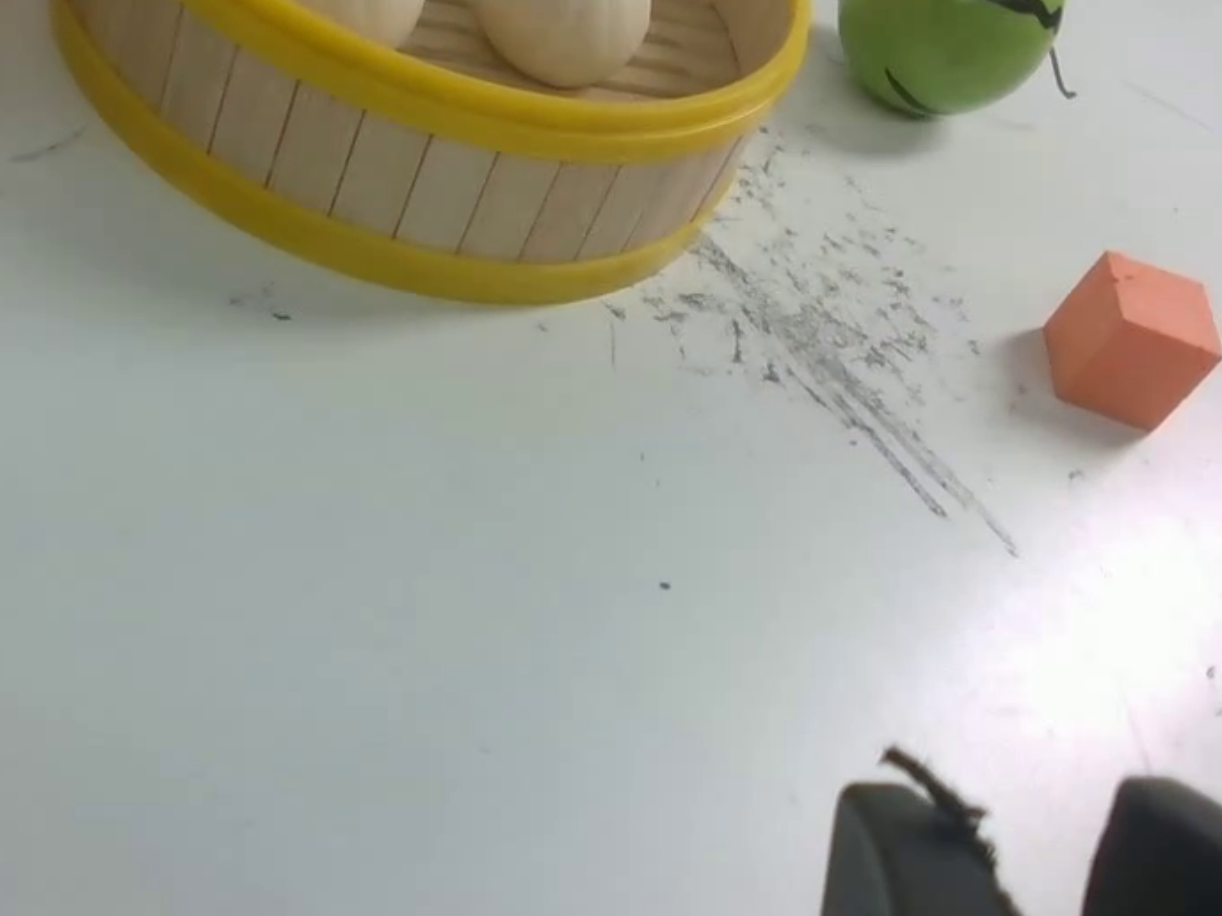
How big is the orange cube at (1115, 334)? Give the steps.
True size ≈ 4.9 cm
Edge pixels: (1055, 311), (1209, 371)
Size in pixels = √((1209 − 1055)² + (371 − 311)²) = 165 px
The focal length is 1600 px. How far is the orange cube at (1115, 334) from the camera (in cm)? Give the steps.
Distance from the camera = focal length × true size ÷ size in pixels = 1600 × 4.9 ÷ 165 = 47.5 cm
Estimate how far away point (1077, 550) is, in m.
0.47
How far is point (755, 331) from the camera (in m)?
0.48
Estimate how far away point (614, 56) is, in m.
0.48
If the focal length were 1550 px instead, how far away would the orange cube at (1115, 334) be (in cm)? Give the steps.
Distance from the camera = focal length × true size ÷ size in pixels = 1550 × 4.9 ÷ 165 = 46.0 cm
